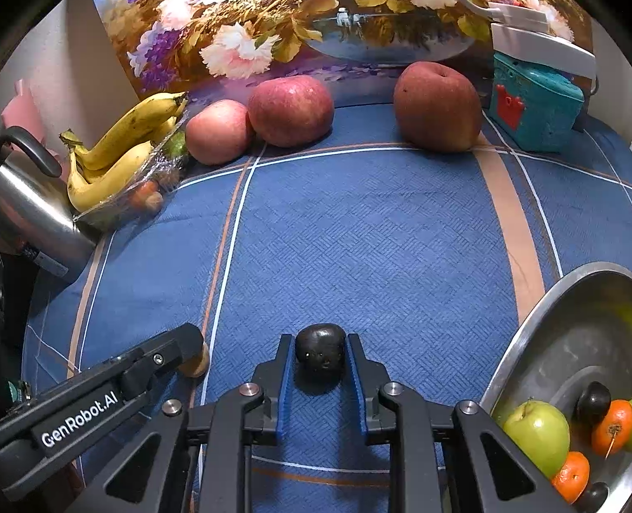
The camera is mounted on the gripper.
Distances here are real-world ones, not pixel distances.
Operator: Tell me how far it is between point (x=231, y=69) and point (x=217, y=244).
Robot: about 20.1 centimeters
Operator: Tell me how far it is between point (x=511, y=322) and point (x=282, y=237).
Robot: about 15.9 centimeters
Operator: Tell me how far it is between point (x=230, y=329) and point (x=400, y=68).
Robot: about 28.6 centimeters
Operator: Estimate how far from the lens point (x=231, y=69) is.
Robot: about 21.3 centimeters
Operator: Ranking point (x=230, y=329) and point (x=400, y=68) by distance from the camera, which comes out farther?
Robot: point (x=400, y=68)
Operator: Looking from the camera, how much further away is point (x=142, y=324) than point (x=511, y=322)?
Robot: about 6.2 centimeters
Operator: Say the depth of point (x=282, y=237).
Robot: about 17.5 centimeters
